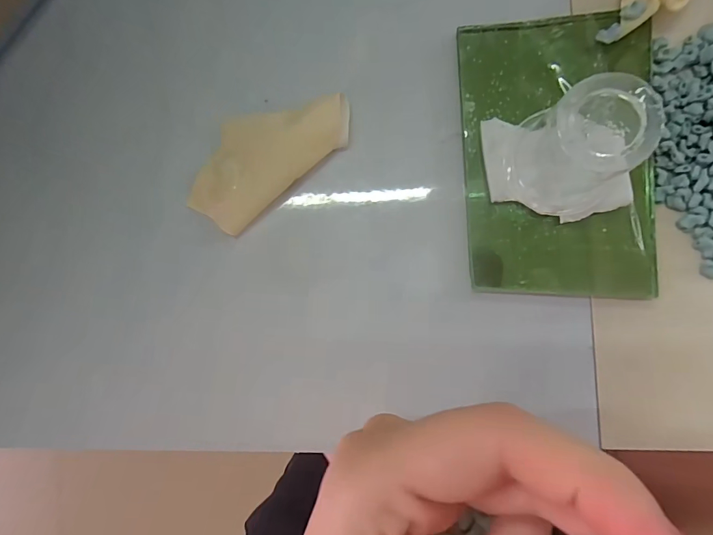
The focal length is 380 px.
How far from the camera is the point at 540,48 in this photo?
0.144 metres

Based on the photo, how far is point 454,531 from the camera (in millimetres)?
113

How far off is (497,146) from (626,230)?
0.180 feet

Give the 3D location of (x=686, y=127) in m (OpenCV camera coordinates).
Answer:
(0.117, -0.050, 0.135)

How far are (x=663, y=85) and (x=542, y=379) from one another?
0.380 feet

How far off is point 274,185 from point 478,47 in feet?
0.310

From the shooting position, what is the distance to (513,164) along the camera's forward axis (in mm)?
140

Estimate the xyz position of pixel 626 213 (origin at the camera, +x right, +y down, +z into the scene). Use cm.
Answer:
(9.7, -1.9, 13.7)

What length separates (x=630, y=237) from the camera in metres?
0.137

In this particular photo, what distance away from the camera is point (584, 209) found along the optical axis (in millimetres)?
136

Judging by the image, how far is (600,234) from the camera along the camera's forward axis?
138 mm

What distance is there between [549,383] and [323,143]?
4.93 inches

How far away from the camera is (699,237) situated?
0.445 feet

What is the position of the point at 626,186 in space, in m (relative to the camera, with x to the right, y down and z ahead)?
(0.096, -0.029, 0.136)

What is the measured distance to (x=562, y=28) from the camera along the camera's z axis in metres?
0.143

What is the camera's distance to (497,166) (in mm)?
142

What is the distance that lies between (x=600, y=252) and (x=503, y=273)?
0.114 feet

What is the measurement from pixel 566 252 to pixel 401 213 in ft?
0.205
